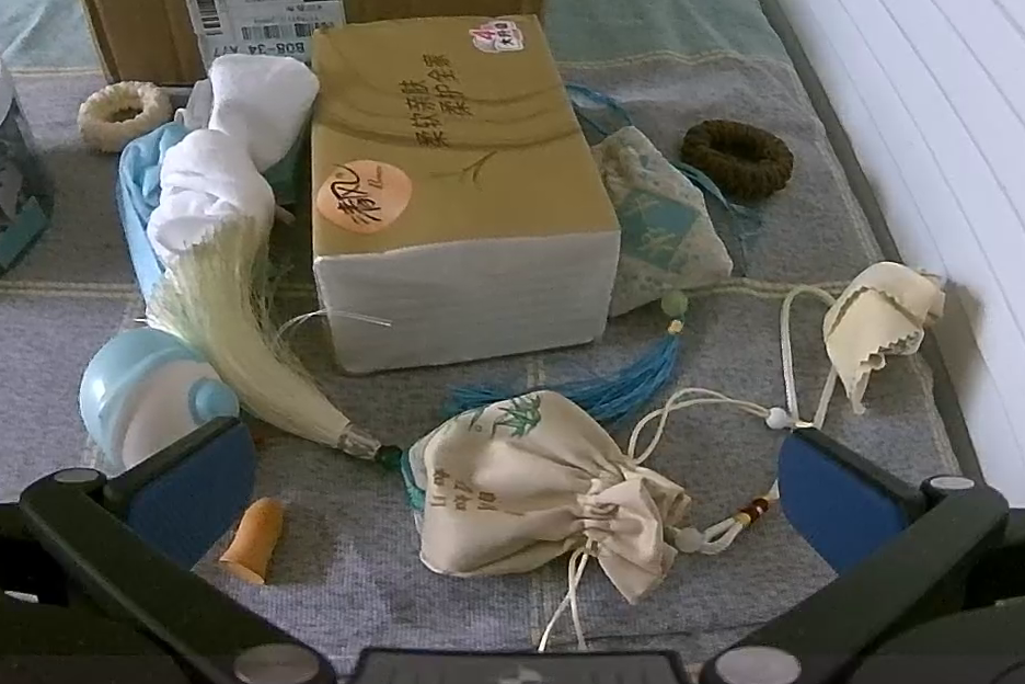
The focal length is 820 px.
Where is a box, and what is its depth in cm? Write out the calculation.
Position in the image: (465, 224)
Edges: (314, 203), (597, 172)
Span in pixels = sqrt((597 - 314)**2 + (203 - 172)**2) = 285 px
Physical span ~ 9.2 cm
Depth = focal length * physical span / span in pixels = 820 * 9.2 / 285 = 26.5 cm
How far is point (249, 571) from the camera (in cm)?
21.9
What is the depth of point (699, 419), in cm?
27.0
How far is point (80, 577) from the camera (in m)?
0.067
